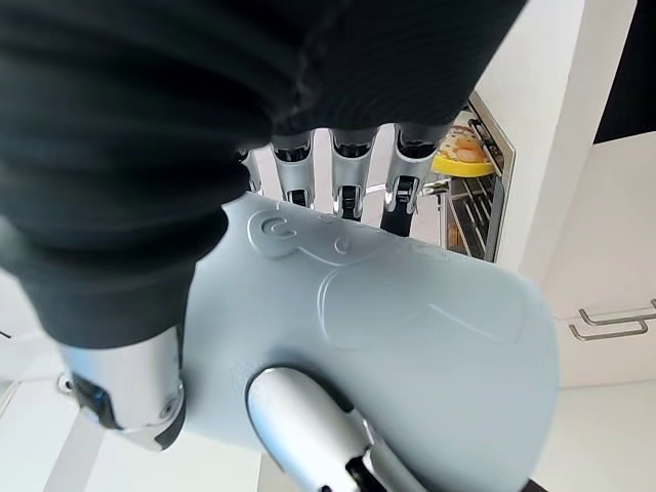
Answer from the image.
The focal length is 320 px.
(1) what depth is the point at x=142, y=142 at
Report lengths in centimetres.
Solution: 5.0 cm
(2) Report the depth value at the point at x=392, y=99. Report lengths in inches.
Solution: 3.0 in
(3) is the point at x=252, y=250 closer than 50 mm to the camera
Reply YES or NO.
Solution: NO
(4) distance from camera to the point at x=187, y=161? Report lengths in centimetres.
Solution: 5.7 cm
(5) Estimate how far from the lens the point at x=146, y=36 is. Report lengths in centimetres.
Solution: 4.1 cm
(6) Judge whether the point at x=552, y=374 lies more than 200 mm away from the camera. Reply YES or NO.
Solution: NO
